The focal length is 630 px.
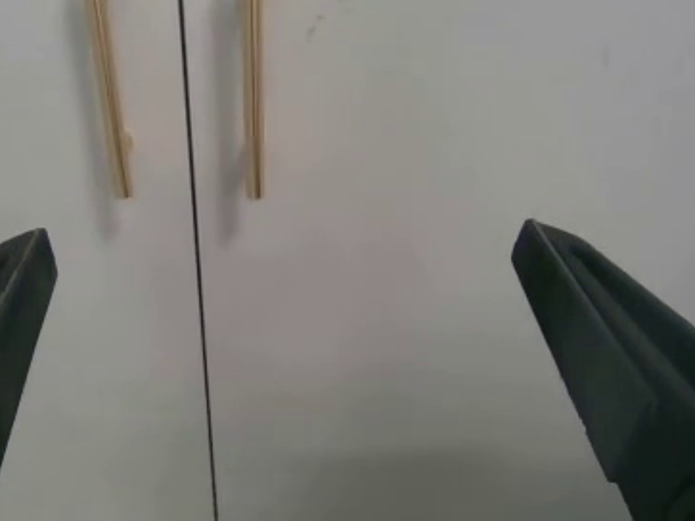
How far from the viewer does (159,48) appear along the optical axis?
0.321 m

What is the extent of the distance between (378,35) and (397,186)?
9.3 cm

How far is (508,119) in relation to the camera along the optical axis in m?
0.380

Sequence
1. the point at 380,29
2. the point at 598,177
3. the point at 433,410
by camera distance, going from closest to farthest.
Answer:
the point at 380,29, the point at 598,177, the point at 433,410

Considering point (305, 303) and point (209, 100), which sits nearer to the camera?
point (209, 100)

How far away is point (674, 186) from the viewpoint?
0.427 meters

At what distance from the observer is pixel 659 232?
446 mm

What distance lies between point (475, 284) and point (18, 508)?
0.441 m

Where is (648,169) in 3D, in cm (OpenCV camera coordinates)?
(18.1, -5.6, 41.7)

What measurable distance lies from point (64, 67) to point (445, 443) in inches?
16.32

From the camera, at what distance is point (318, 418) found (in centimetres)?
50.3

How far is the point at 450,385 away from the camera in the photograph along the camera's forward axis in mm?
502

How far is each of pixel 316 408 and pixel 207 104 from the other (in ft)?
0.860

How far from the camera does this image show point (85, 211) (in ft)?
1.197

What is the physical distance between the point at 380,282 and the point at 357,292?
17 mm

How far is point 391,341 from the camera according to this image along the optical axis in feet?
1.530

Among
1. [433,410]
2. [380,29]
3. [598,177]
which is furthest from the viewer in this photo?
[433,410]

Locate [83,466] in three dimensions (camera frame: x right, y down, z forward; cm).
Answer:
(-22.5, 17.6, 49.6)

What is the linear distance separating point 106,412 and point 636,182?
0.406 meters

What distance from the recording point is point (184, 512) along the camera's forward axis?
55.1 centimetres

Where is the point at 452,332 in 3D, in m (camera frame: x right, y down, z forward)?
(0.074, 0.052, 0.469)

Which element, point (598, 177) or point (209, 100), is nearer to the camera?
point (209, 100)
